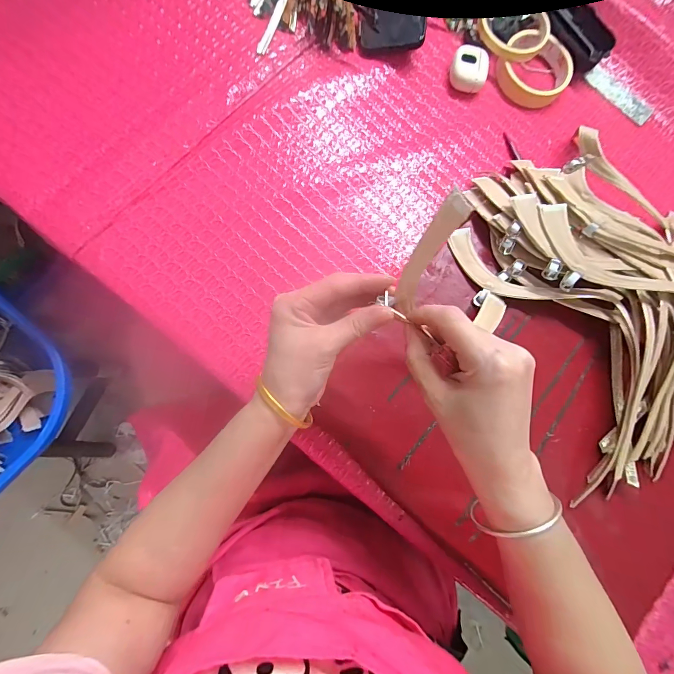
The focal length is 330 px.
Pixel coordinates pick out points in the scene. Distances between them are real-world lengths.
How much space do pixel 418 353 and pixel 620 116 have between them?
1.651 feet

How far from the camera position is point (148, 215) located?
0.352 m

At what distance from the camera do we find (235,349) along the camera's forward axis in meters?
0.342

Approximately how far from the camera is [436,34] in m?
0.434

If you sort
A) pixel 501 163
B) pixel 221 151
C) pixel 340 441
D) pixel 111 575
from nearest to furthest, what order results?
1. pixel 111 575
2. pixel 340 441
3. pixel 221 151
4. pixel 501 163

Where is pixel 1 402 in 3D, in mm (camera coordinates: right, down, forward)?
(-549, 108, 547)

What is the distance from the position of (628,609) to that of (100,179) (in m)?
0.687

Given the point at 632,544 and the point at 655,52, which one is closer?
the point at 632,544

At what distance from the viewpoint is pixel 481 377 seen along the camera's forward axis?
18.0 cm

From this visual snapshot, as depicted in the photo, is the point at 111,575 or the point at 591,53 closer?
the point at 111,575

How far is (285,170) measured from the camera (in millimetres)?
378

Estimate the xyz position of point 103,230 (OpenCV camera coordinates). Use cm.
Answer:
(-23.9, -10.8, 34.4)

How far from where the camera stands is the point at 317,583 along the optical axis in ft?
0.873

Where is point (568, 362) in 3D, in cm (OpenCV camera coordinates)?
(24.9, 2.8, 35.8)

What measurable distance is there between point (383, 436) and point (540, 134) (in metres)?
0.426

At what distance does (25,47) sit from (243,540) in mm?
586

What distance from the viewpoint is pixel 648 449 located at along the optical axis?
1.100ft

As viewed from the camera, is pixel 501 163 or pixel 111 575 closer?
pixel 111 575

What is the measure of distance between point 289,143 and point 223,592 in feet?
1.462

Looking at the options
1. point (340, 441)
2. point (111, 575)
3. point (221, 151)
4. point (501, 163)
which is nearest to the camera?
point (111, 575)

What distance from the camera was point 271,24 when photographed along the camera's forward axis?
40.0 centimetres

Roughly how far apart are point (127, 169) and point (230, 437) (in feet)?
1.019

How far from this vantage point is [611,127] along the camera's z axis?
443 mm
